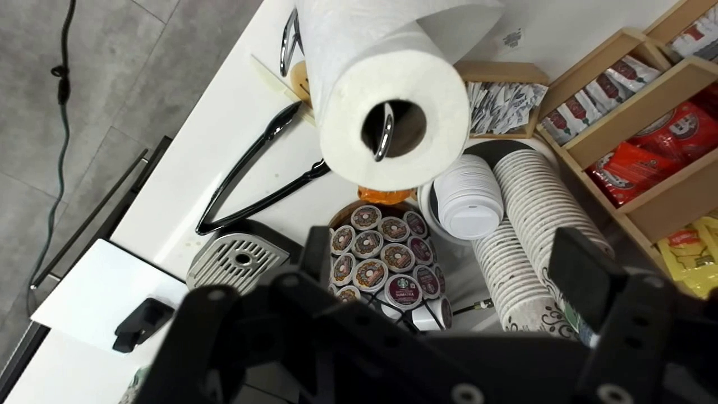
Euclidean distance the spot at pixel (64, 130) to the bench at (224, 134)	1.3 metres
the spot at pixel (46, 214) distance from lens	1.7 metres
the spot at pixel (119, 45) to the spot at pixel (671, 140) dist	1.5 metres
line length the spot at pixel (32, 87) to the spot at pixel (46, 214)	0.6 metres
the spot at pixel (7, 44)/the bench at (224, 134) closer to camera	the bench at (224, 134)
